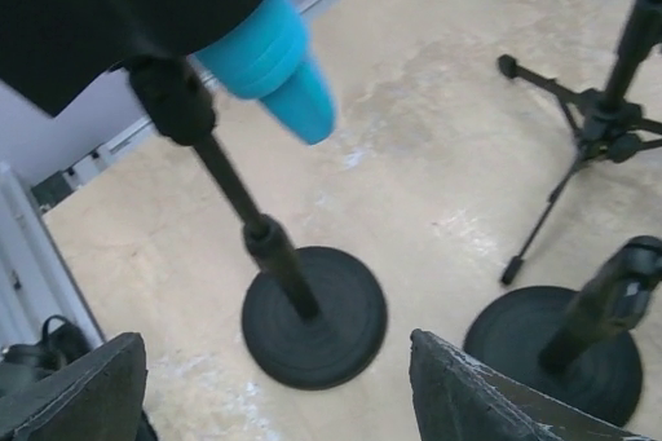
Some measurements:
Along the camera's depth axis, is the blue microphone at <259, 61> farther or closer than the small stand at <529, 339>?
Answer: Closer
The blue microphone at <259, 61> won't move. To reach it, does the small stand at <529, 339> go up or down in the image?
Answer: Up
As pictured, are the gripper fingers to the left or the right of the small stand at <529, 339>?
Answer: Left
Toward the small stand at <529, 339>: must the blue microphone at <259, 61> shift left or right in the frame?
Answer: Right
